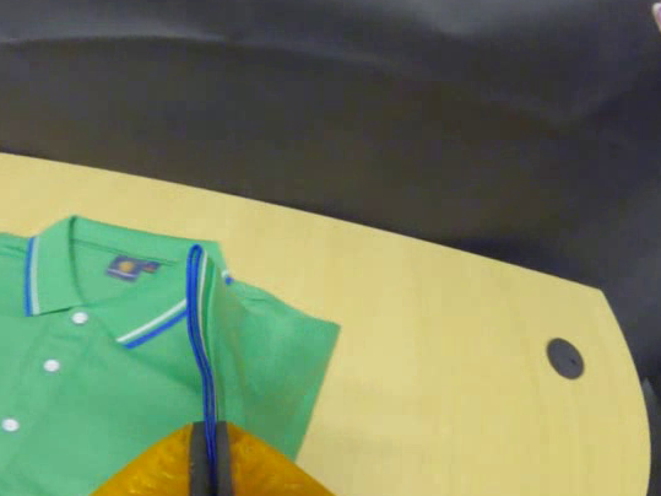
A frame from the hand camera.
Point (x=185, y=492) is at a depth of 0.08 m.
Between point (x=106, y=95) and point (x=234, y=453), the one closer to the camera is point (x=234, y=453).
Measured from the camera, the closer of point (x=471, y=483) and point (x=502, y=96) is point (x=471, y=483).
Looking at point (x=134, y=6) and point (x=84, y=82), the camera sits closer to point (x=134, y=6).
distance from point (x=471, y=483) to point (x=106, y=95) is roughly 0.50 m
